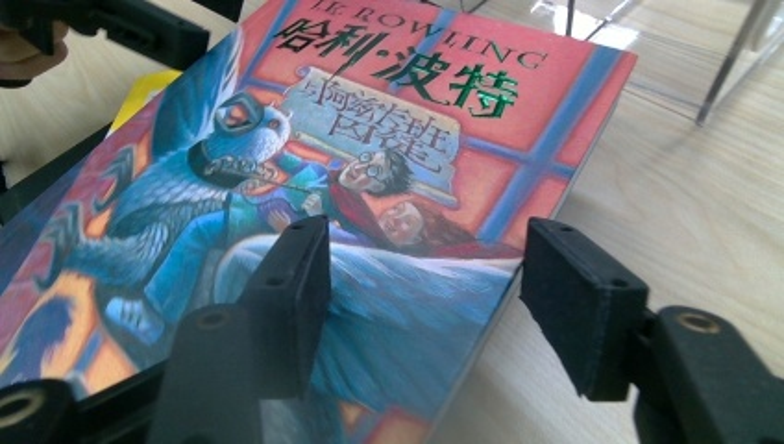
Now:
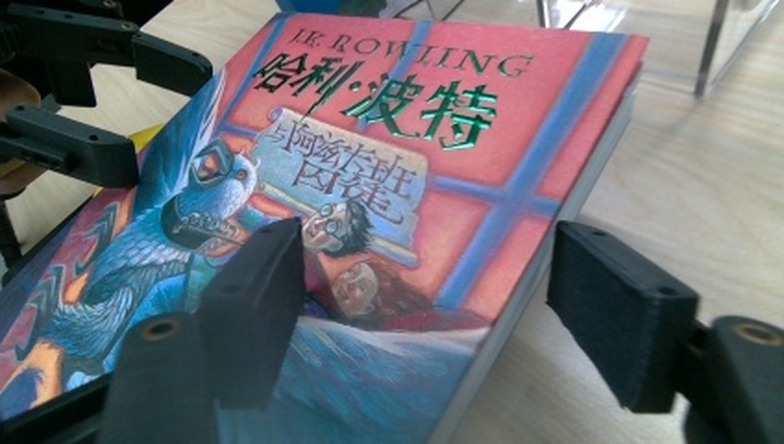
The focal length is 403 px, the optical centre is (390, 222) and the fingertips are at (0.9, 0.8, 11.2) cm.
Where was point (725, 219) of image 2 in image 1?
[706, 232]
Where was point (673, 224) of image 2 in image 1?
[661, 231]
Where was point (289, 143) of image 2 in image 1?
[321, 98]
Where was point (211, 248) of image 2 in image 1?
[249, 188]
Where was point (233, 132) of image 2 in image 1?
[260, 86]
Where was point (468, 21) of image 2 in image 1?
[491, 17]
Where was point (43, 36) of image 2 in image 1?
out of view
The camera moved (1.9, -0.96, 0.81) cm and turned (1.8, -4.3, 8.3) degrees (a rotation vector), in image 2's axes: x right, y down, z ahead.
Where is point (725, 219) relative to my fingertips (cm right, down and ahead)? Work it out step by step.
In image 1: (706, 232)
Lens distortion: small
Without the rotation = (706, 232) rotated by (-1.8, 4.3, -8.3) degrees = (757, 195)
Parallax in x = 757 − 725 = 32 px
Pixels from centre = 757 − 390 = 367 px
Depth = (focal length × move right − pixels from centre × move ahead) / parallax = (403 × 1.9 − 367 × 0.81) / 32 = (765.7 − 297.27) / 32 = 468.43 / 32 = 14.6 cm
Right of the camera ≈ 12.3 cm
Down from the camera ≈ -0.1 cm
Offset = (right, down, depth) − fingertips = (12.3, -0.1, 14.6) − (0.9, 0.8, 11.2) = (11.4, -0.9, 3.4) cm
Between the fingers? no
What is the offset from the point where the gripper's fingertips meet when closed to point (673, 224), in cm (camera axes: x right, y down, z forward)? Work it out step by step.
In image 1: (661, 231)
Lens distortion: small
Without the rotation = (661, 231) rotated by (-1.8, 4.3, -8.3) degrees = (706, 201)
Parallax in x = 706 − 673 = 33 px
Pixels from centre = 706 − 390 = 316 px
Depth = (focal length × move right − pixels from centre × move ahead) / parallax = (403 × 1.9 − 316 × 0.81) / 33 = (765.7 − 255.96) / 33 = 509.74 / 33 = 15.4 cm
Right of the camera = (x − centre x) × depth / focal length = (673 − 390) × 15.4 / 403 = 10.8 cm
Down from the camera = (y − centre y) × depth / focal length = (224 − 222) × 15.4 / 403 = 0.1 cm
Offset = (right, down, depth) − fingertips = (10.8, 0.1, 15.4) − (0.9, 0.8, 11.2) = (9.9, -0.7, 4.2) cm
Between the fingers? no
